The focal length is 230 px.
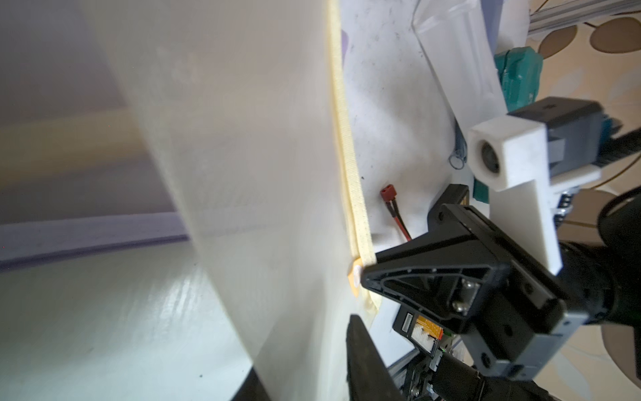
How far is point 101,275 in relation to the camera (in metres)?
0.094

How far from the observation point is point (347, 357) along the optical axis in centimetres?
7.9

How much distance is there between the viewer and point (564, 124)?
0.113m

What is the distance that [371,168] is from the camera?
20.4cm

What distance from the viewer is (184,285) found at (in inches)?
4.57

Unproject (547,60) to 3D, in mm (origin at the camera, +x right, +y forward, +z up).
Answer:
(581, 577, 337)

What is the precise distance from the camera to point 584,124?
0.373 ft

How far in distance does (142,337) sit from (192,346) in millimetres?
26

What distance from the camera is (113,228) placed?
0.093 m

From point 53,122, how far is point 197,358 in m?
0.121

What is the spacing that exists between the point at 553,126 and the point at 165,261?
0.201m

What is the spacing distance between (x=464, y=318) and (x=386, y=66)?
0.644 feet

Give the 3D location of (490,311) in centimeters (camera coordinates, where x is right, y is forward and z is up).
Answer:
(11.5, 15.3, -7.0)

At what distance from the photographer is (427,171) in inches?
11.21

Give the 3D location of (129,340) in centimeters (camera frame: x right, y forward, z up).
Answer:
(-8.9, 10.5, -6.1)

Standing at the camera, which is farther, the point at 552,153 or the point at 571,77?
the point at 571,77

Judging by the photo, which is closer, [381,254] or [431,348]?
[381,254]

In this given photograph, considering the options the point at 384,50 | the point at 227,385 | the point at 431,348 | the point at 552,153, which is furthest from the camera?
the point at 431,348

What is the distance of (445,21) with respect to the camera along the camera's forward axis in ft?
0.670

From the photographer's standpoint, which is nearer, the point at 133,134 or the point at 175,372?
the point at 133,134

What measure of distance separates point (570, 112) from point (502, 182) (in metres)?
0.045

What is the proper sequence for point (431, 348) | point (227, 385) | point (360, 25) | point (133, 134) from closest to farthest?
point (133, 134)
point (227, 385)
point (360, 25)
point (431, 348)
